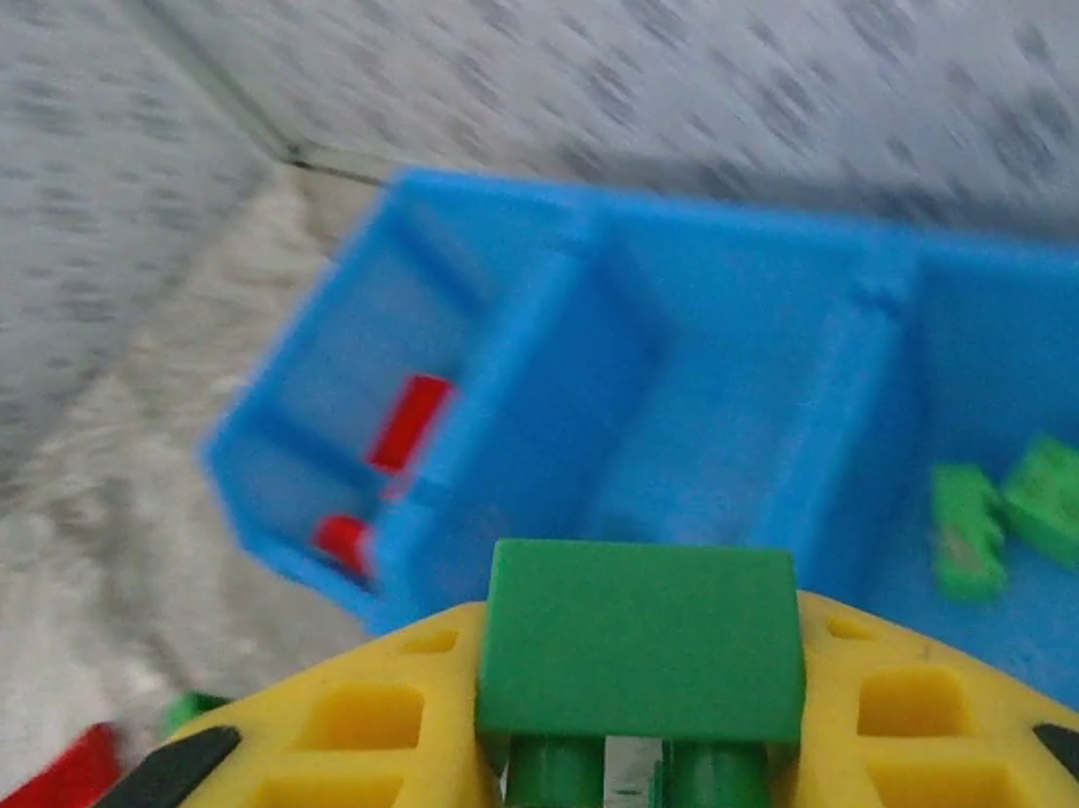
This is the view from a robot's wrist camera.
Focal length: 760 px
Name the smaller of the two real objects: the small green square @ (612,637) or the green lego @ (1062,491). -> The small green square
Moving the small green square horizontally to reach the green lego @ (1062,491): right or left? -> Right
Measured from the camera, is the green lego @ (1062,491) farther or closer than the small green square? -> Farther
